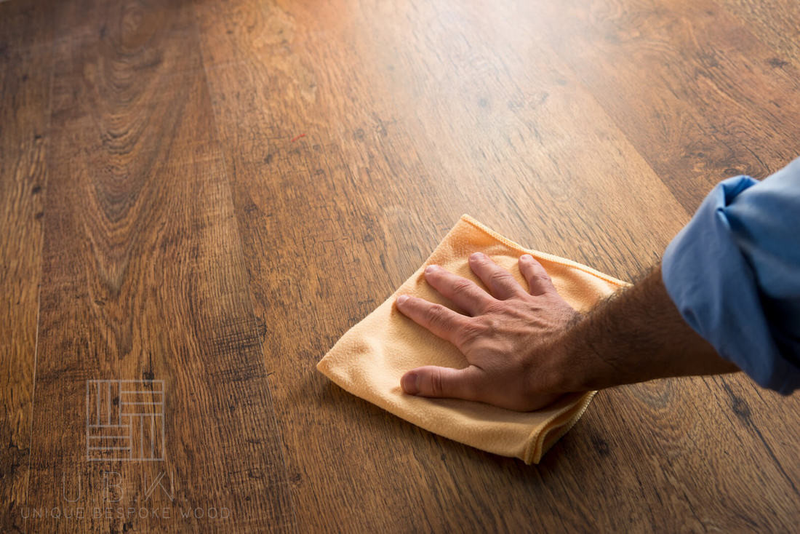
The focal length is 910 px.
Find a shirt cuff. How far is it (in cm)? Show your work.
Pixel: (724, 289)
Opposite edges: (695, 214), (762, 385)
Apparent size = √((762 - 695)² + (385 - 214)²) = 184 px
Physical size ≈ 13.3 cm
Depth = focal length · physical size / apparent size = 910 · 13.3 / 184 = 65.8 cm
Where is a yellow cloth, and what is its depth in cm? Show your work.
Pixel: (417, 347)
Opposite edges: (334, 380), (624, 284)
Apparent size = √((624 - 334)² + (380 - 284)²) = 305 px
Physical size ≈ 31.5 cm
Depth = focal length · physical size / apparent size = 910 · 31.5 / 305 = 94.0 cm
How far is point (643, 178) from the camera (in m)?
1.09
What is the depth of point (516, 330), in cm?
89.0
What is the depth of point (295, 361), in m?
0.97
